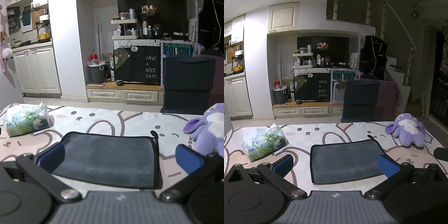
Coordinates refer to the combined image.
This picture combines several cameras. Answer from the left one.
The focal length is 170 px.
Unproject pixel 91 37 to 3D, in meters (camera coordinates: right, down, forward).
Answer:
(-0.306, -1.087, 2.346)

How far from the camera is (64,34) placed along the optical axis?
207.6 cm

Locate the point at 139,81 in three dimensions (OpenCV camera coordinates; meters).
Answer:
(0.364, -0.407, 2.213)

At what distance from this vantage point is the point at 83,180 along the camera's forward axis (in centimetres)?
40.2

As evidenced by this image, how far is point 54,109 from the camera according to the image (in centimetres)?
75.6

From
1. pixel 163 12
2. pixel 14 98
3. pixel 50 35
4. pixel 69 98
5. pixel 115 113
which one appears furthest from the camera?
pixel 69 98

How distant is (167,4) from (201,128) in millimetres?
2118

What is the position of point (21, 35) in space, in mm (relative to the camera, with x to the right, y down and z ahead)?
(-1773, -1452, 2755)

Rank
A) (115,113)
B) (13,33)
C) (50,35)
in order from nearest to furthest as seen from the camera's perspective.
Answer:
(115,113) → (50,35) → (13,33)

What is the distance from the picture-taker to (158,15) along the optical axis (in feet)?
6.020

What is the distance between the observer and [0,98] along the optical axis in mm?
1096

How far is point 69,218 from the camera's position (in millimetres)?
45

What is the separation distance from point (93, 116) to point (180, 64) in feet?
2.493

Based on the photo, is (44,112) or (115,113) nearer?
(44,112)

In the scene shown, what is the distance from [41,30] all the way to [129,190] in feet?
9.100

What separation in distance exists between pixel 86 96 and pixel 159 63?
113.9 centimetres

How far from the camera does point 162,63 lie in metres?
1.987

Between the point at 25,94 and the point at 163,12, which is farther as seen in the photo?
the point at 25,94

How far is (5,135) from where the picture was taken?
59.4cm

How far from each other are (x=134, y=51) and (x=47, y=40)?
4.191 feet

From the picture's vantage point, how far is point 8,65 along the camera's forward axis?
1133mm

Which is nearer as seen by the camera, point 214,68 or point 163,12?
point 214,68

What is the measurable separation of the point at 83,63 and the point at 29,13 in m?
1.649
